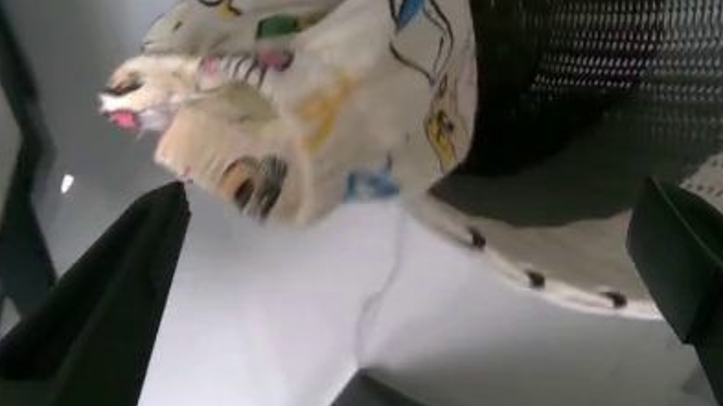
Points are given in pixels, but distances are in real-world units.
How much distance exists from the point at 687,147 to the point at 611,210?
0.105 metres

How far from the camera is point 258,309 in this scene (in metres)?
0.740

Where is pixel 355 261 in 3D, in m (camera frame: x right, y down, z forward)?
(-0.007, 0.075, 0.759)

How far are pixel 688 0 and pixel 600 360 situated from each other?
58.7 cm

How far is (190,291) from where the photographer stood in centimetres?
70.6

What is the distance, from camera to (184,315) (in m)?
0.713

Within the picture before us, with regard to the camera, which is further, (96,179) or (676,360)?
(676,360)

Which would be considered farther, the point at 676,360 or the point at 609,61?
the point at 676,360

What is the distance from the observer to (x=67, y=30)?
0.583 meters

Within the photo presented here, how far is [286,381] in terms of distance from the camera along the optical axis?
30.89 inches

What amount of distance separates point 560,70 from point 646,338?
53.2 centimetres

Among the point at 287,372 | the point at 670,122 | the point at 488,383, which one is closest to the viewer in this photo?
the point at 670,122

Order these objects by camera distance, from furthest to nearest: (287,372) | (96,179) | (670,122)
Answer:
1. (287,372)
2. (96,179)
3. (670,122)

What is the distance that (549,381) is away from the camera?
92.5 cm

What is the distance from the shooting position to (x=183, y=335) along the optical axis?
2.367 ft

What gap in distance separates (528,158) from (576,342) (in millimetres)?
440

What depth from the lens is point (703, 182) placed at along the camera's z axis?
0.431 meters

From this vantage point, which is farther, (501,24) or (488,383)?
(488,383)

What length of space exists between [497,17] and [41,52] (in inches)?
19.30

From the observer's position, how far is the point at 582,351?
36.44 inches

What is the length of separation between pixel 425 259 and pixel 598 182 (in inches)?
12.73

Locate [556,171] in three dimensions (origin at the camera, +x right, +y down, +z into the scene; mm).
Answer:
(181, -29, 554)

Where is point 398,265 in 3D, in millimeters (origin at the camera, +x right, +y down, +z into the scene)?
(48, 82, 780)
